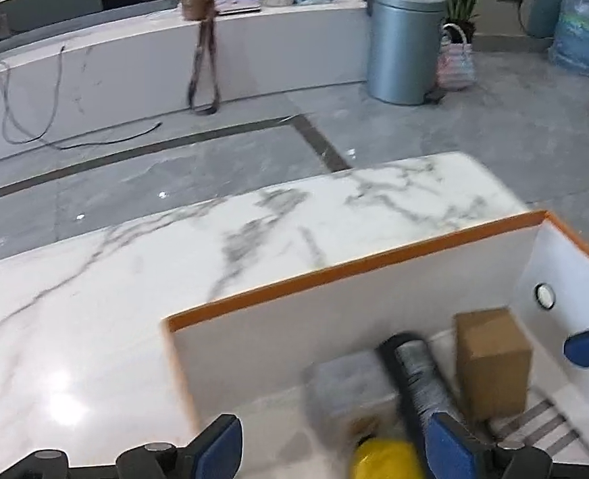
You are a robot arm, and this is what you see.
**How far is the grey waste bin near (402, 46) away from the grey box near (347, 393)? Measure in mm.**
1457 mm

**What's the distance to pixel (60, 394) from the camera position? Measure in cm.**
35.7 cm

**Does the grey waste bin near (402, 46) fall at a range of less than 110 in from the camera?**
Yes

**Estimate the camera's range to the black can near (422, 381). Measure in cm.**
32.1 cm

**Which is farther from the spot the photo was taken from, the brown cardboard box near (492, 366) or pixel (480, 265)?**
Pixel (480, 265)

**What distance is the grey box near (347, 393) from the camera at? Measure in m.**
0.308 m

